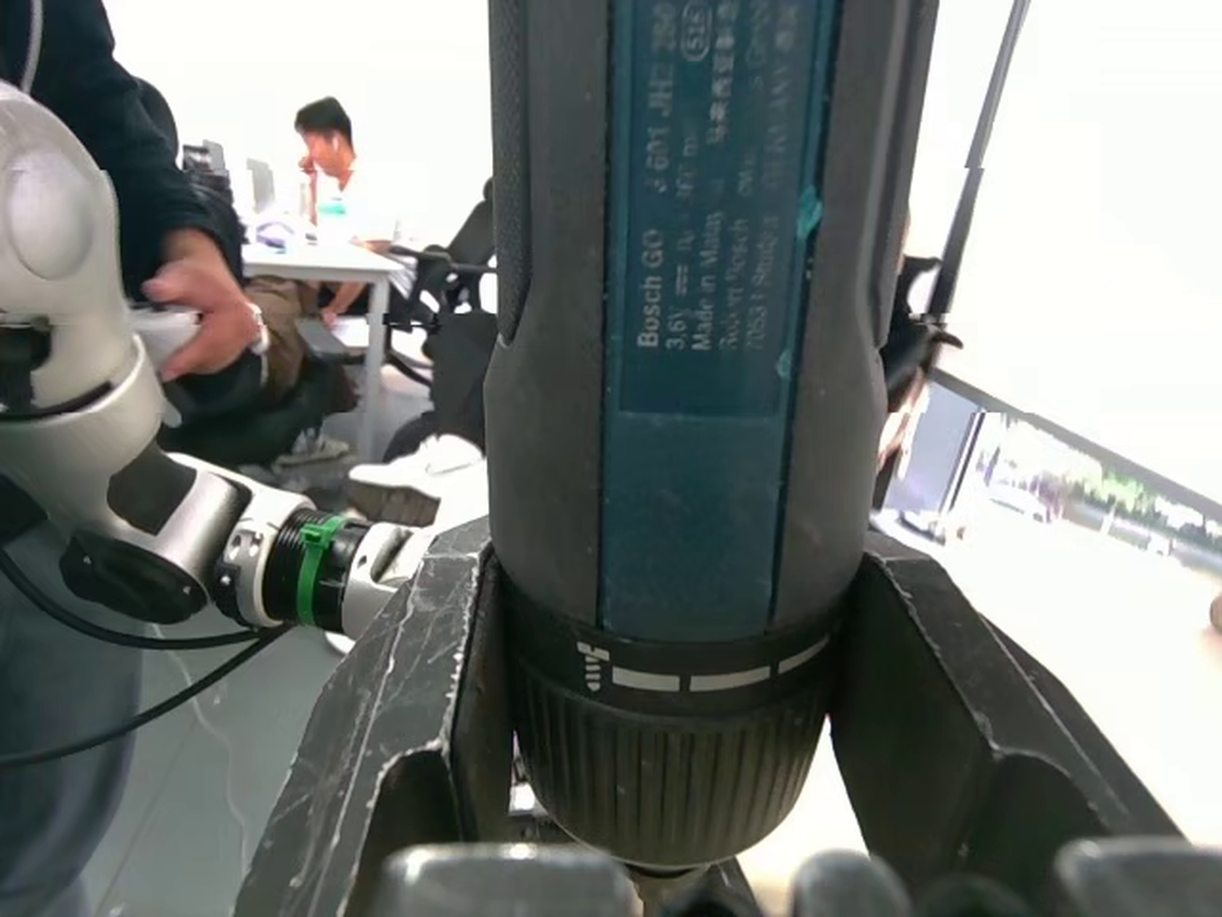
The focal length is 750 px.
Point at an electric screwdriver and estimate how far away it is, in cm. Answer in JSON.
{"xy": [707, 153], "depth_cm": 5.7}
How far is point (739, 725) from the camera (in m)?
0.07
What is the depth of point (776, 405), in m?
0.06
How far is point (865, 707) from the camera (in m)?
0.08
